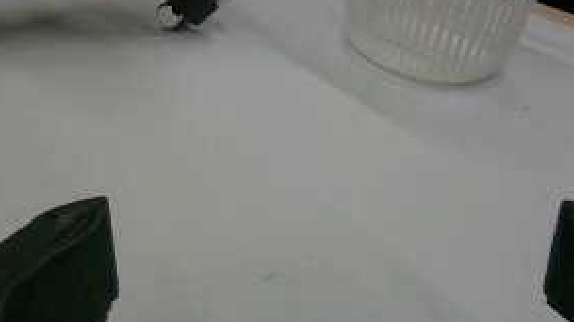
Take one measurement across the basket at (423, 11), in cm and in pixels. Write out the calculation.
Actual span ~ 12.2 cm
Opposite edges: (345, 11), (529, 11)
Apparent span = 529 - 345 = 184 px
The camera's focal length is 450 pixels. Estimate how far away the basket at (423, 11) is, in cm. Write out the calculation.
Distance from the camera = focal length * actual span / apparent span = 450 * 12.2 / 184 = 29.8 cm
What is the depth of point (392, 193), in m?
0.229
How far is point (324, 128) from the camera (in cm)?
26.9
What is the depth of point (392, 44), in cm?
30.2
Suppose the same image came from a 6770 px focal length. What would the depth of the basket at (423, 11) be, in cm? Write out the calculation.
Distance from the camera = focal length * actual span / apparent span = 6770 * 12.2 / 184 = 448.9 cm
